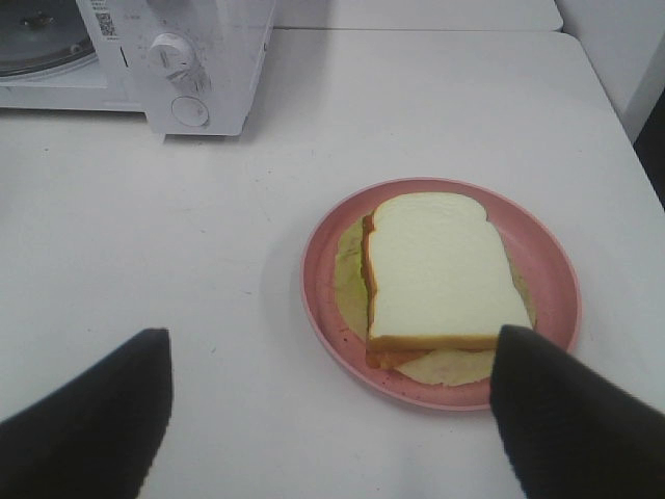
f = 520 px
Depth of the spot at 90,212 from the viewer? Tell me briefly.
About 48.5 cm from the camera.
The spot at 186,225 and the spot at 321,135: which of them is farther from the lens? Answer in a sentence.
The spot at 321,135, it's more distant.
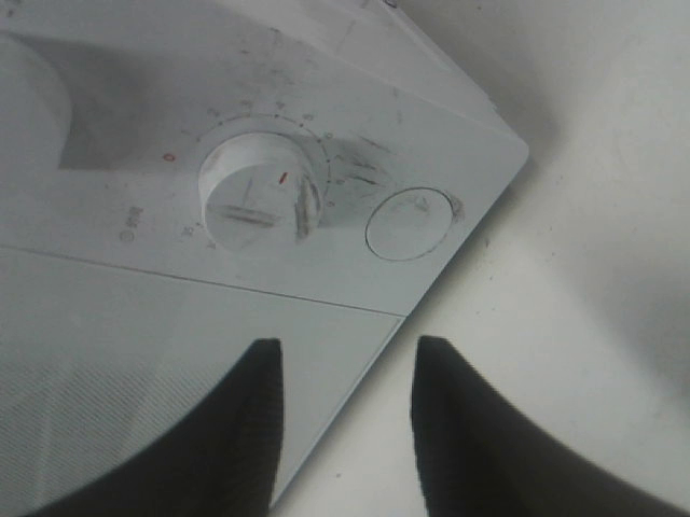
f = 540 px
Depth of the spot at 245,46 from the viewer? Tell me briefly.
About 14.7 cm from the camera.
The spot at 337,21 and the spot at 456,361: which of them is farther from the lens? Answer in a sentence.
The spot at 337,21, it's more distant.
